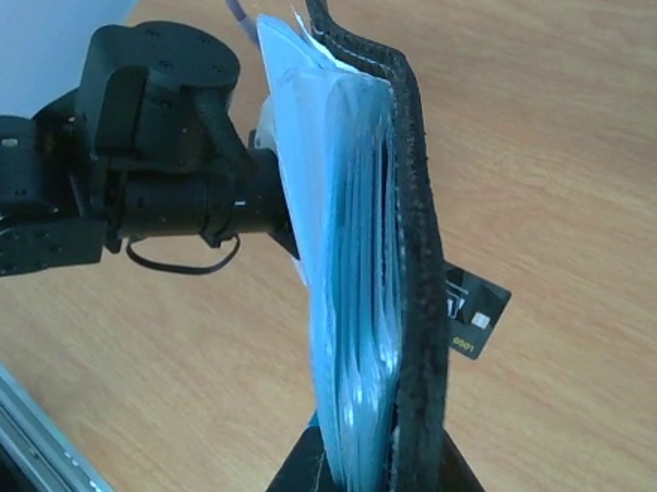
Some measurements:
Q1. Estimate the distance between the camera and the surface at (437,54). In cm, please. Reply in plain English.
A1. Depth: 49.6 cm.

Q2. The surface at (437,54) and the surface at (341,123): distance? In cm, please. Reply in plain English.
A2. 43.6 cm

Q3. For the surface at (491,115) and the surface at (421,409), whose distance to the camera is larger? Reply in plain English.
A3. the surface at (491,115)

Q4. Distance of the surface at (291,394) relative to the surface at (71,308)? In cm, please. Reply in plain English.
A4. approx 27.5 cm

